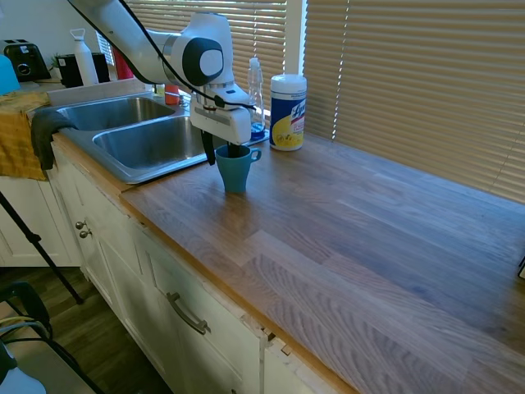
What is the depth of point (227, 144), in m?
0.74
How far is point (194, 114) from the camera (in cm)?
79.7
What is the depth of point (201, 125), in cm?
78.8
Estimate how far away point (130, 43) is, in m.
0.58
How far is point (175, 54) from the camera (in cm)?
56.9
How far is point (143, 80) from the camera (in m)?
0.65
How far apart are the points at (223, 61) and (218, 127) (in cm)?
15.2
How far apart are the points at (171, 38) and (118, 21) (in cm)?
8.8
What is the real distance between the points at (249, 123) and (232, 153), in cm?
9.0
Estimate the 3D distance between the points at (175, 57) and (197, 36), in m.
0.06
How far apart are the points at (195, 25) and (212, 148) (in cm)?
30.2
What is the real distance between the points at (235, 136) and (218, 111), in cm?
6.4
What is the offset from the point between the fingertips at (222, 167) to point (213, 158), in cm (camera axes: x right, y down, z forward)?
-2.6, -2.8, 2.0
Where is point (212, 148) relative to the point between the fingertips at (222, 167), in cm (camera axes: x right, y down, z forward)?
-2.8, -4.9, 0.5
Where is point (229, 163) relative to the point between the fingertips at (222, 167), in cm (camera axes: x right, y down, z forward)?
2.2, -0.5, -5.3
